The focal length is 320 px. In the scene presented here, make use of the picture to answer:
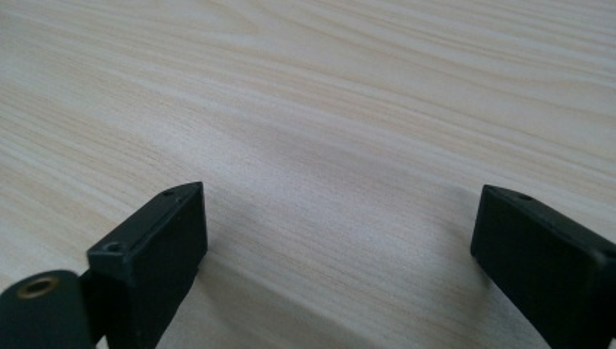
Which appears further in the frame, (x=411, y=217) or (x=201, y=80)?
(x=201, y=80)

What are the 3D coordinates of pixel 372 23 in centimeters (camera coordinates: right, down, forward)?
(3.2, -7.3, 15.4)

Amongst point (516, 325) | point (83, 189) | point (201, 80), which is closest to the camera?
point (516, 325)

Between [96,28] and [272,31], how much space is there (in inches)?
3.39

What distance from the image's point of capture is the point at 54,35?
0.150 metres

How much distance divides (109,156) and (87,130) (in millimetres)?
17

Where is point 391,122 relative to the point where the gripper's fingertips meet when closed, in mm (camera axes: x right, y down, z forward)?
(25, -27, 14)

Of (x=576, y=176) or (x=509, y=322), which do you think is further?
(x=576, y=176)

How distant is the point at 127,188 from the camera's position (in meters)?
0.113

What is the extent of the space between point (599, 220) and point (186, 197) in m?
0.132

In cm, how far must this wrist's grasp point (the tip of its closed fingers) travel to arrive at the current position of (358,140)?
2.5

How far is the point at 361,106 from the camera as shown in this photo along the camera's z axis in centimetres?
13.0

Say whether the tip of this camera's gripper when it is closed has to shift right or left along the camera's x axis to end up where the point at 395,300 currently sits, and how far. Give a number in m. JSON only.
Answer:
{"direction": "right", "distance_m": 0.018}

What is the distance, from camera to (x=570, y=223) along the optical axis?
64mm

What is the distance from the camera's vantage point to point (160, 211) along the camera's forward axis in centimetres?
6.7

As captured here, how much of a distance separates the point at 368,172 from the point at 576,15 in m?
0.141

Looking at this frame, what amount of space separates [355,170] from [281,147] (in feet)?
0.096

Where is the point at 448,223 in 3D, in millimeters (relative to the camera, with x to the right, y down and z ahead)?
(48, 17, 107)

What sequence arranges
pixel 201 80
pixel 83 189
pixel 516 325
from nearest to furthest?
pixel 516 325
pixel 83 189
pixel 201 80

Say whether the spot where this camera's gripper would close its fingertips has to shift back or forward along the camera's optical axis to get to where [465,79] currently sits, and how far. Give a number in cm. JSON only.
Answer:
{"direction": "forward", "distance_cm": 2.5}

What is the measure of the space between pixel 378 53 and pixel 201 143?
0.290 ft

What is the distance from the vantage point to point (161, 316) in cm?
6.3

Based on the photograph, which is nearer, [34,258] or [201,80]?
[34,258]

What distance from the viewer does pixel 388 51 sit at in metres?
0.145

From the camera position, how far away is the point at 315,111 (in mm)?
129

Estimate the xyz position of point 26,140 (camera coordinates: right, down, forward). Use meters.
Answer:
(-0.110, -0.013, 0.123)

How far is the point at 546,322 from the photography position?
0.063 m
